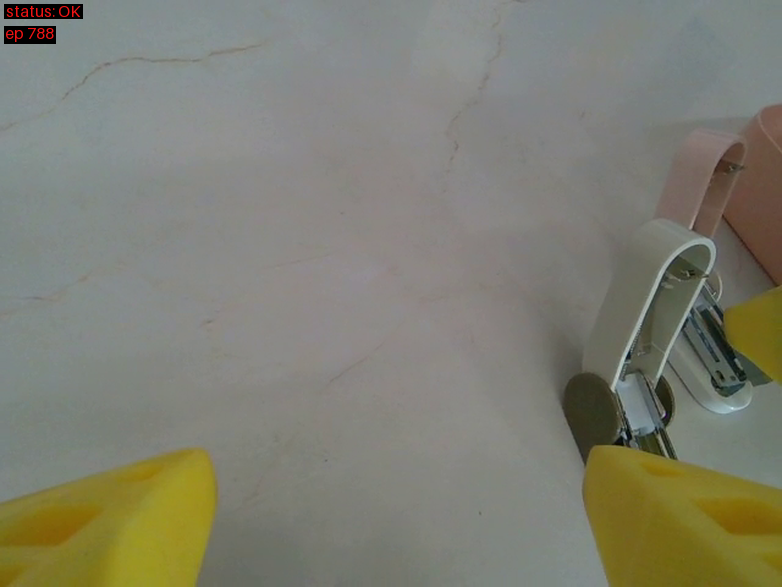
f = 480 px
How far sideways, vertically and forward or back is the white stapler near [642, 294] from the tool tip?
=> right: 7.3 centimeters, then up: 0.9 centimeters, then forward: 6.1 centimeters
